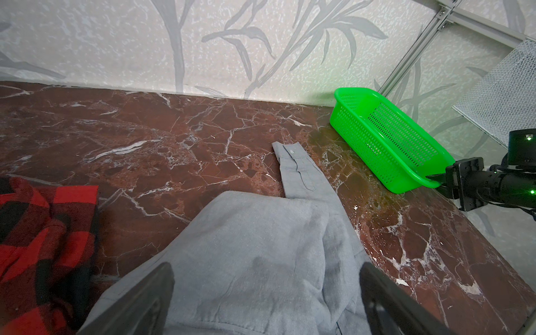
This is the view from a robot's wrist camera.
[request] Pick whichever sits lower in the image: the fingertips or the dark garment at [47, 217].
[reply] the fingertips
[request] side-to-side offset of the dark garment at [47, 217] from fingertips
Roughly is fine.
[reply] left by 253 mm
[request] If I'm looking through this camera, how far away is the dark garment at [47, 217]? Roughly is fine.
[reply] 218 mm
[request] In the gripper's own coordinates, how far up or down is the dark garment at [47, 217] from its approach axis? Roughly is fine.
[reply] down by 59 mm
